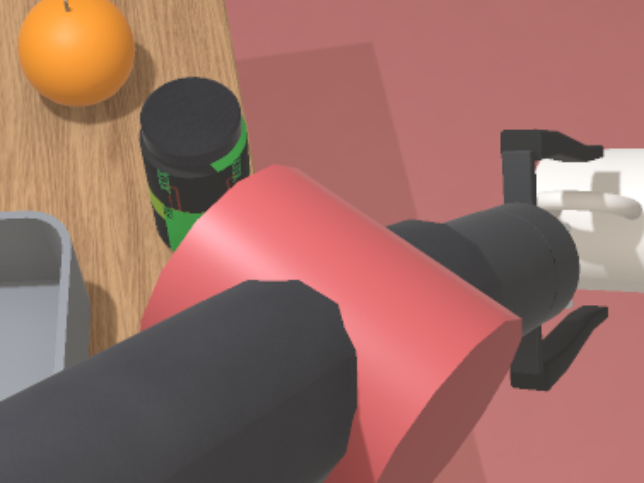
### What is the depth value of the jar at (190, 151) in millimeters? Roughly is fine. Number only.
721

### I'm trying to tell which is farther from the camera, the spot at (79, 309) or the mug at (634, 217).
spot at (79, 309)

### Let me know the depth of the spot at (29, 246). Measure in millimeters. Roughly is fine. Number only.
770

### Tell me the distance from the camera to the spot at (267, 205). Measure in millimeters. Roughly is fine. Number only.
416

### What's the distance between the mug at (634, 217) and the jar at (190, 151) in millimeters? Roughly is fine. Number only.
252

### Guess how far the spot at (462, 371) is from the lens. Measure in millimeters. Roughly is fine. Number only.
392

